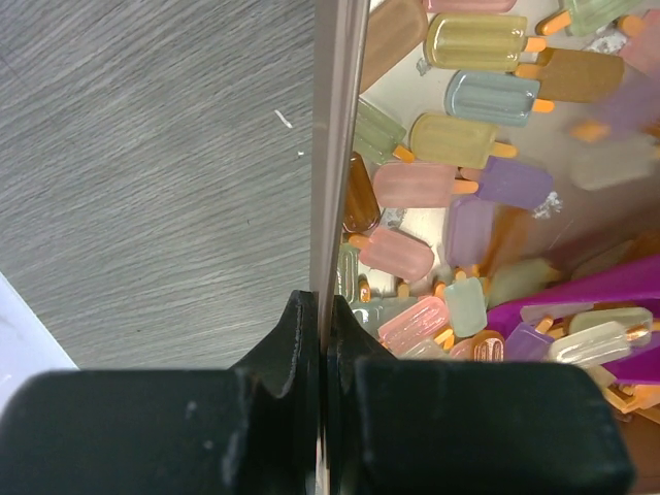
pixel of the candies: [453, 139]
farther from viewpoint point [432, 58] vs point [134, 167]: Point [134, 167]
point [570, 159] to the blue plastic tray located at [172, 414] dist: Blue plastic tray not visible
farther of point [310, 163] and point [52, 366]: Point [52, 366]
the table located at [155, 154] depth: 21.6 centimetres
